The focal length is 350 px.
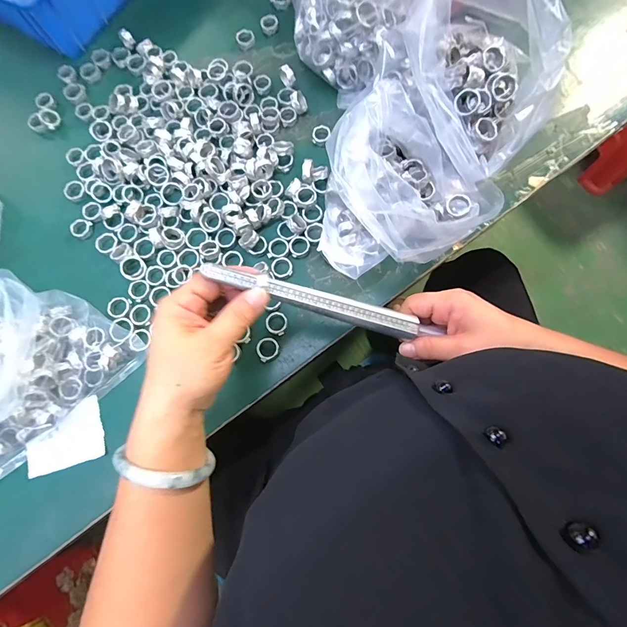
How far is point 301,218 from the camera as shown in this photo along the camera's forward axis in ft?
1.179

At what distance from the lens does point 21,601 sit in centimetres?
73.2

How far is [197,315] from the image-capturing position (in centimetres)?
25.2

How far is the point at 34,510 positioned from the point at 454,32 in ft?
1.970

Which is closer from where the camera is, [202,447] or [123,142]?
[202,447]

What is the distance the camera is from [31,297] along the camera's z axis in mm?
310

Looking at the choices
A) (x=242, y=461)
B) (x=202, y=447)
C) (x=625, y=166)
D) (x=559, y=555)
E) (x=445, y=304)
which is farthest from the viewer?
(x=625, y=166)

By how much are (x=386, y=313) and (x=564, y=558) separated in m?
0.192

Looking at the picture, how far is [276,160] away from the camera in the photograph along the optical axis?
367mm

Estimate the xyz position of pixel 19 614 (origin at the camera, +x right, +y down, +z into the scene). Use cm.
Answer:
(-59.9, 61.3, 71.6)

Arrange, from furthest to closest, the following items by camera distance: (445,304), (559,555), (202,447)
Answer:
(445,304)
(202,447)
(559,555)

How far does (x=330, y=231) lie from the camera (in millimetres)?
355

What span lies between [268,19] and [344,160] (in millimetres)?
264

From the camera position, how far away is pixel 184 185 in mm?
367

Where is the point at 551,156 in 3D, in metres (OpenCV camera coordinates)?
(0.249, -0.165, 0.370)

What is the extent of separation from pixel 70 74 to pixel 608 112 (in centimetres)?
61.4

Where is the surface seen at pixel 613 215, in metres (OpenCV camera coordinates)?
(0.959, -0.313, 1.124)

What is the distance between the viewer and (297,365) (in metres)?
0.336

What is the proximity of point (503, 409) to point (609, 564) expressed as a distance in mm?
74

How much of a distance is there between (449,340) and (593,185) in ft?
4.035

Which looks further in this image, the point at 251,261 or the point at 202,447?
the point at 251,261

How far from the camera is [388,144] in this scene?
1.106 feet

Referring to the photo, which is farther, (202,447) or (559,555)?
(202,447)
